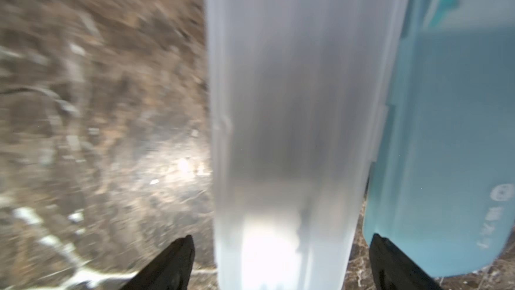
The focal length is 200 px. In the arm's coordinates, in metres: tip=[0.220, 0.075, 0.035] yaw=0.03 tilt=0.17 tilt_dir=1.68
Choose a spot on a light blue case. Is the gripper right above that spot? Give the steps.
Light blue case: pixel (458, 134)
Spot straight below the gripper: (281, 206)
Gap right in the picture ≈ 0.084 m
Gap up in the picture ≈ 0.048 m
Picture right, in the arm's axes = (cos(yaw), sin(yaw)) = (cos(0.03), sin(0.03)) = (1.000, 0.030)
Picture up, in the arm's axes = (-sin(yaw), cos(yaw)) = (-0.030, 1.000)
Move = gap right × picture right + gap up × picture up = 0.084 × (1.000, 0.030) + 0.048 × (-0.030, 1.000) = (0.083, 0.051) m
New position = tip + move = (0.220, 0.075) + (0.083, 0.051) = (0.303, 0.126) m
Distance to move = √(0.083² + 0.051²) = 0.097 m
Lined up (within 0.02 m)? 0.097 ≥ 0.02, so no
